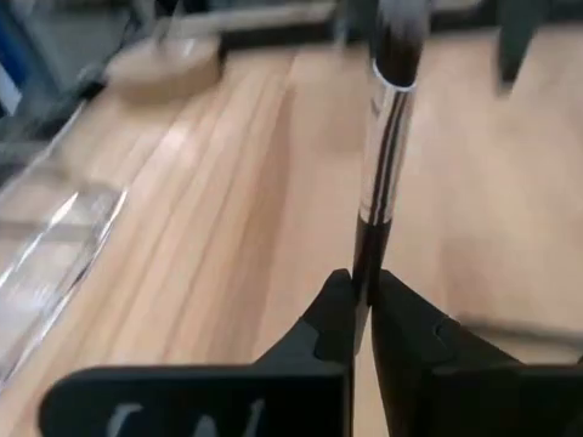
So which is further, the thin makeup brush at (379, 146) or the point at (88, 39)?
Answer: The point at (88, 39)
Give an estimate of the distance between the point at (94, 324) and the thin makeup brush at (379, 146). Answer in centimetres.
Answer: Roughly 23.7cm
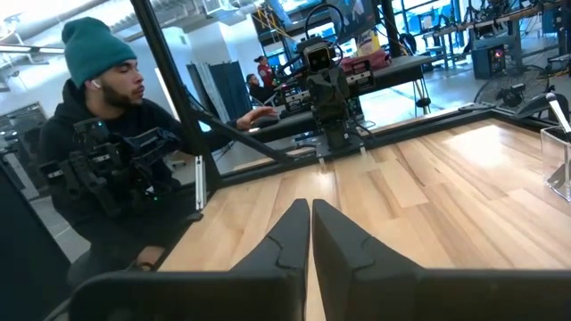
So which is further, the point at (222, 57) or the point at (483, 127)?
Answer: The point at (222, 57)
Give an estimate of the distance between the point at (75, 45) and the point at (153, 54). Answer in centimetres.
Answer: Roughly 21.5cm
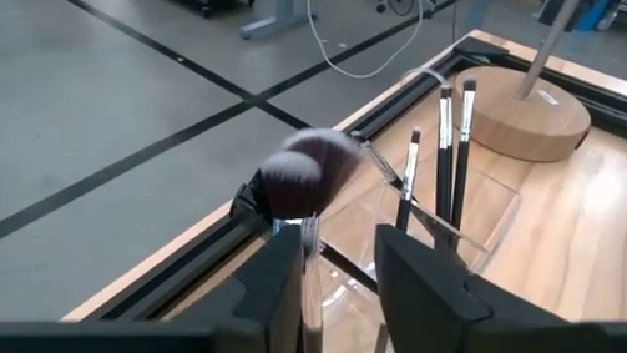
So which is further, the point at (514, 96) or the point at (328, 308)?
Answer: The point at (514, 96)
Give an estimate of the distance between the point at (150, 318) and the point at (394, 28). Answer in centimetres.
Answer: Roughly 285.5cm
